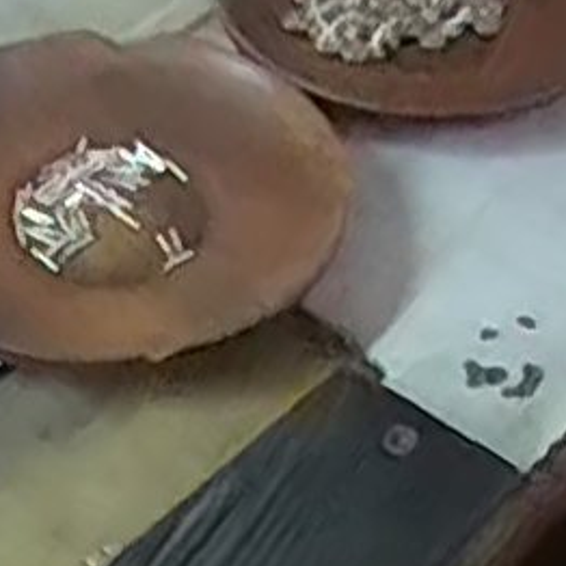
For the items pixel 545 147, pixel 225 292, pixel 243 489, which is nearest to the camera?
pixel 243 489

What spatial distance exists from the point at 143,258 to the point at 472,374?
0.084 meters

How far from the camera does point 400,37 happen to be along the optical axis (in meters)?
0.407

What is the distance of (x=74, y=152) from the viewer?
0.368m

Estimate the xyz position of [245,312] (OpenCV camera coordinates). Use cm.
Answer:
(-0.9, 0.7, 32.9)

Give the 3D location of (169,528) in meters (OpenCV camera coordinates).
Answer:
(-0.023, 0.050, 0.283)

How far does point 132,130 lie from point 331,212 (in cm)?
6.0

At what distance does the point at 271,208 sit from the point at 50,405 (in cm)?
7.6

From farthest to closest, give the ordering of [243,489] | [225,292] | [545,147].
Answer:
1. [545,147]
2. [225,292]
3. [243,489]

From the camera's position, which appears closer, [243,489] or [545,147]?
[243,489]

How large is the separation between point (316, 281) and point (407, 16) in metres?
0.108

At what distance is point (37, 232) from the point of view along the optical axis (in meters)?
0.349

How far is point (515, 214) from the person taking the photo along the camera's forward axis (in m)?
0.375

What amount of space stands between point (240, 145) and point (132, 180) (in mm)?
29

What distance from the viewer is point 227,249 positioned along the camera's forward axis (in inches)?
13.63

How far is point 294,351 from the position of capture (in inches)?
12.97

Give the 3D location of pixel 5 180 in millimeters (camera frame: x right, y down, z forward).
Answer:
(-70, -25, 359)

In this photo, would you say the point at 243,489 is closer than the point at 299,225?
Yes

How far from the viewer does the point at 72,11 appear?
0.415 m

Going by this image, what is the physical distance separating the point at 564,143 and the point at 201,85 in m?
0.099

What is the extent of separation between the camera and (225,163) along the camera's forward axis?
0.364m

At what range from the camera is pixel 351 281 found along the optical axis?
341 millimetres

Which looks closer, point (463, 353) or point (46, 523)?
point (46, 523)
